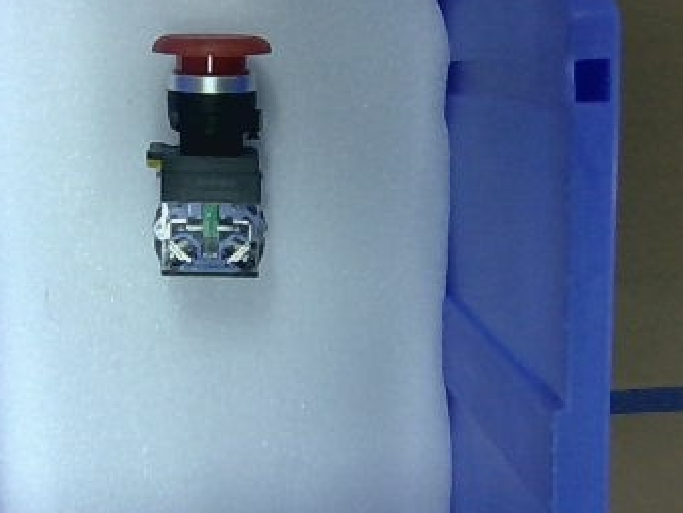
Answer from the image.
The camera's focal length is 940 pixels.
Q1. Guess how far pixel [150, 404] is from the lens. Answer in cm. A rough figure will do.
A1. approximately 34 centimetres

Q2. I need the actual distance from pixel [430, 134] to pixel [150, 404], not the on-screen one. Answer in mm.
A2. approximately 141 millimetres

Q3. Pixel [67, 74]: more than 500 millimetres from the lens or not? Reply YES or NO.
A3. NO

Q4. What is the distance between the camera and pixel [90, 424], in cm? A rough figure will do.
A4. approximately 34 centimetres

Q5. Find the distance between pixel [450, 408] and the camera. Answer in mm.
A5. approximately 356 millimetres

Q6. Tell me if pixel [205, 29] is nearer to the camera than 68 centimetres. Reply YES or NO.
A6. YES

